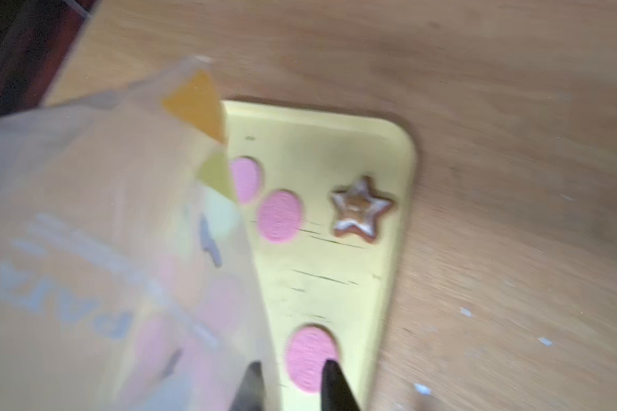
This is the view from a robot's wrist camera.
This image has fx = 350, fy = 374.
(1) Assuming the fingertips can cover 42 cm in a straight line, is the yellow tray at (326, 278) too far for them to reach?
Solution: no
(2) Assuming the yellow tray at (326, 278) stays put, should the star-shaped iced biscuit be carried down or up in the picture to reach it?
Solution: down
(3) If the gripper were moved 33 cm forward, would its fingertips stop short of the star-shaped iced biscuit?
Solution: no
